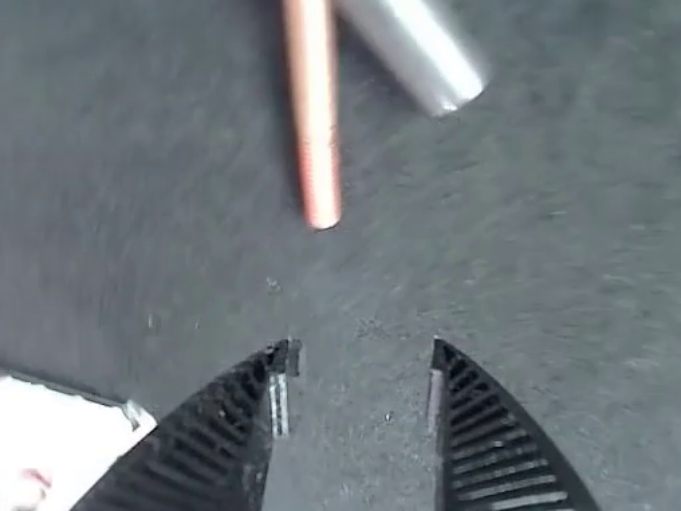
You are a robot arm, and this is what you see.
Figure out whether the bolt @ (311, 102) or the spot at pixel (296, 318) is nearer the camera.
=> bolt @ (311, 102)
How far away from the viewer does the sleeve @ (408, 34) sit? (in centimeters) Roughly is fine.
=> 13
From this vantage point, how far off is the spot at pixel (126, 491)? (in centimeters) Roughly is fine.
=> 9
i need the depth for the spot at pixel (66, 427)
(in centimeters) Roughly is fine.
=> 24
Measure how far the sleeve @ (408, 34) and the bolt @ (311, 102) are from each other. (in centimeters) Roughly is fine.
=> 3
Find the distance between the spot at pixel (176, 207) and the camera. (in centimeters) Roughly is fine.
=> 18
